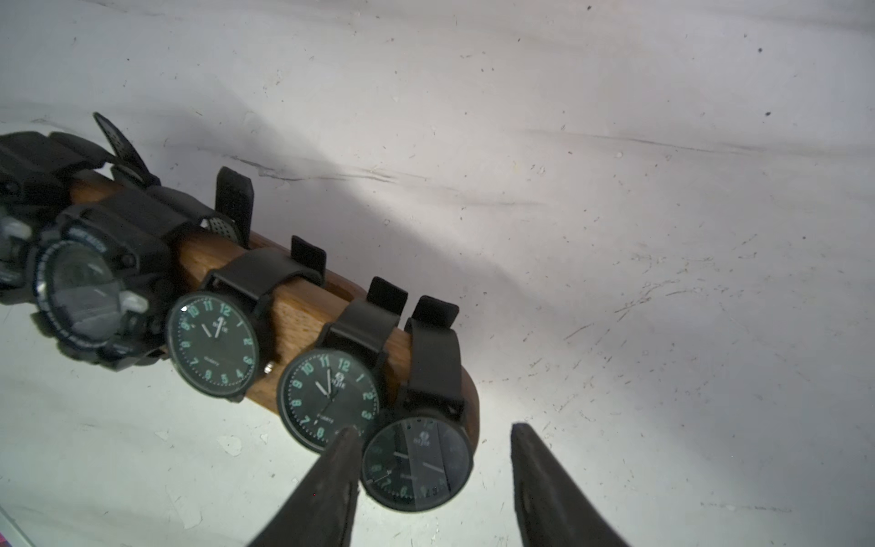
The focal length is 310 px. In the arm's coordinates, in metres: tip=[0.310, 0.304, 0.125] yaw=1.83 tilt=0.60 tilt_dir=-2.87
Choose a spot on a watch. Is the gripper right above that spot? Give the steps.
Watch: pixel (416, 462)
Going straight down, the gripper lands at: (433, 433)
Gap right in the image ≈ -0.006 m
Gap up in the image ≈ -0.010 m
Image right, in the arm's axes = (cos(yaw), sin(yaw)) = (cos(1.83), sin(1.83)) = (-0.256, 0.967)
Image up, in the arm's axes = (-sin(yaw), cos(yaw)) = (-0.967, -0.256)
Move = gap right × image right + gap up × image up = -0.006 × (-0.256, 0.967) + (-0.010) × (-0.967, -0.256) = (0.011, -0.003) m
Target = tip + move = (0.310, 0.304) + (0.011, -0.003) = (0.321, 0.301) m
Distance to move = √(0.011² + (-0.003)²) = 0.011 m
Lined up (within 0.02 m)? 0.011 < 0.02, so yes
